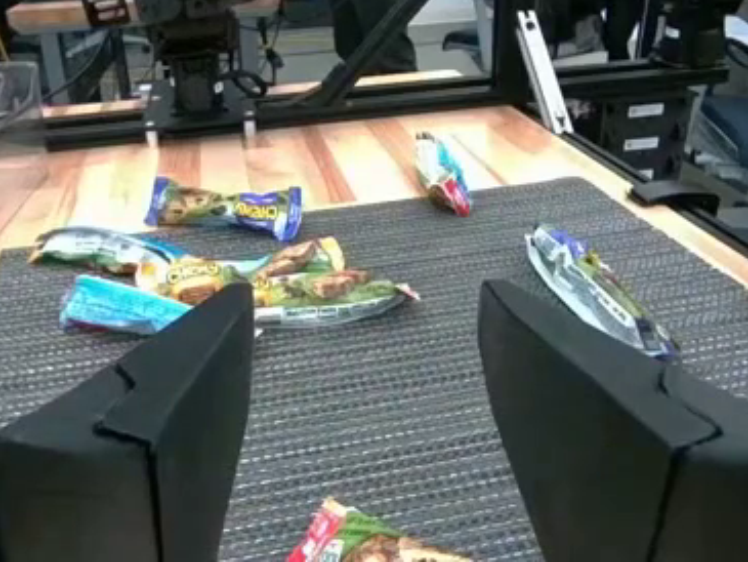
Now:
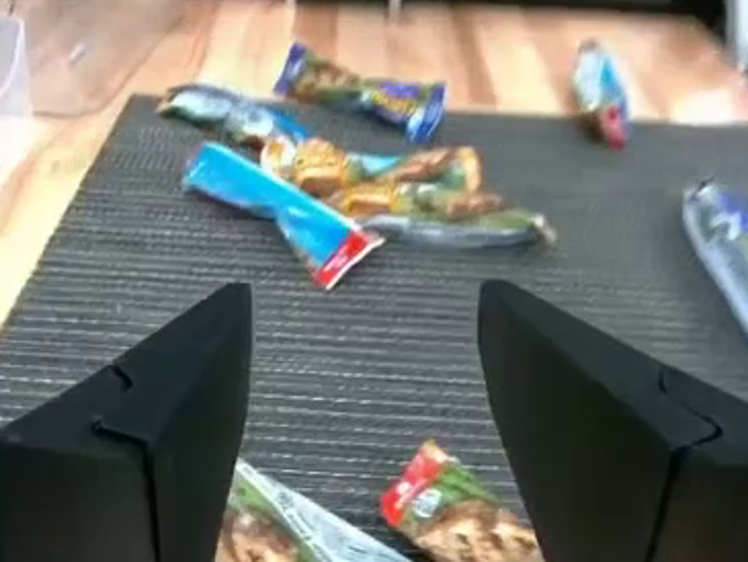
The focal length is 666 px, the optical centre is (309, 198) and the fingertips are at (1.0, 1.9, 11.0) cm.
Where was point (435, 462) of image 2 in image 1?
[337, 517]
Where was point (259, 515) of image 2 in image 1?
out of view
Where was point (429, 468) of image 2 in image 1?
[331, 524]
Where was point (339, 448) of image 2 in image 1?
[245, 531]
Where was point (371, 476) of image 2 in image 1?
[281, 551]
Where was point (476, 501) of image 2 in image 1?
[378, 538]
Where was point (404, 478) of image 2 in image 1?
[309, 538]
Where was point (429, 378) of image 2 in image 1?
[323, 446]
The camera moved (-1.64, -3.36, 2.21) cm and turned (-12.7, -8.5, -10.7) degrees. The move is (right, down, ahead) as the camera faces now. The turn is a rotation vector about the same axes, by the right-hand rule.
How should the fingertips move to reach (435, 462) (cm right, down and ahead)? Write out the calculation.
Match in image 1: (337, 517)
Lens distortion: small
Without the rotation = (337, 517) rotated by (12.7, 8.5, 10.7) degrees = (388, 362)
Disparity in y = 362 - 462 = -100 px
Pixels from centre = 362 - 198 = 164 px
Depth = (focal length * move down - pixels from centre * move ahead) / disparity = (666 * (-3.36) - 164 * 2.21) / (-100) = (-2237.76 - 362.44) / (-100) = -2600.2 / (-100) = 26.0 cm
Right of the camera = (x - centre x) * depth / focal length = (435 - 309) * 26.0 / 666 = 4.9 cm
Down from the camera = (y - centre y) * depth / focal length = (462 - 198) * 26.0 / 666 = 10.3 cm
From the fingertips = (right, down, depth) - fingertips = (4.9, 10.3, 26.0) - (1.0, 1.9, 11.0) = (3.9, 8.4, 15.0) cm
Would the fingertips close on that exact spot? no
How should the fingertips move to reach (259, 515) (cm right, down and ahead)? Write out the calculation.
Match in image 1: out of view, so can't triangulate
Depth ≈ 23.4 cm
Right of the camera = (x - centre x) * depth / focal length = (259 - 309) * 23.4 / 666 = -1.8 cm
Down from the camera = (y - centre y) * depth / focal length = (515 - 198) * 23.4 / 666 = 11.1 cm
From the fingertips = (right, down, depth) - fingertips = (-1.8, 11.1, 23.4) - (1.0, 1.9, 11.0) = (-2.8, 9.2, 12.4) cm
Would the fingertips close on that exact spot? no
